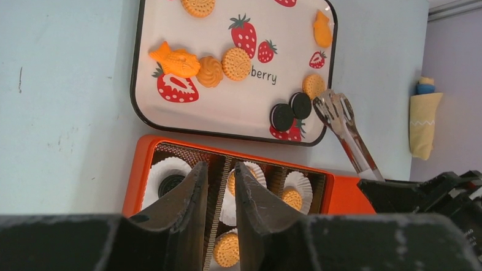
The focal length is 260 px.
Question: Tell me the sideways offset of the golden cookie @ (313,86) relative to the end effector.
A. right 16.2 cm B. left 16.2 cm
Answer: A

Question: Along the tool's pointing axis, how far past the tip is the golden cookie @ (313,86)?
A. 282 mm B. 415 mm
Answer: A

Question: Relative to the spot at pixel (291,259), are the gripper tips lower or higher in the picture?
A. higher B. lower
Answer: A

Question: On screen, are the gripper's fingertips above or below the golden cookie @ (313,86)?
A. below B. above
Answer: A

